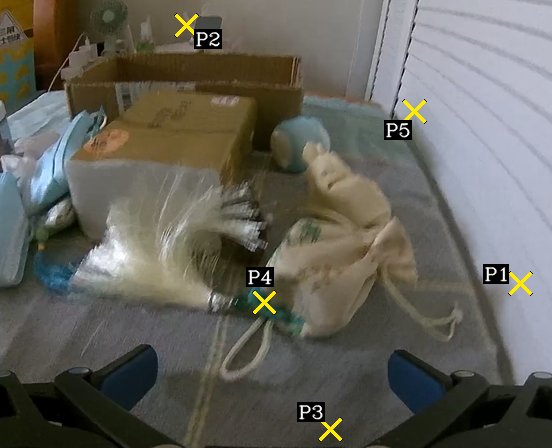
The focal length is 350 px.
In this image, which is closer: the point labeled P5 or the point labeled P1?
the point labeled P1
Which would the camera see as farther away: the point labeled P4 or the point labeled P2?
the point labeled P2
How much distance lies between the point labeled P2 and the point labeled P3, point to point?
roughly 1079 mm
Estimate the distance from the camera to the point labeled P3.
roughly 132 mm
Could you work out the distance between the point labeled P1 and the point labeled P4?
roughly 154 mm
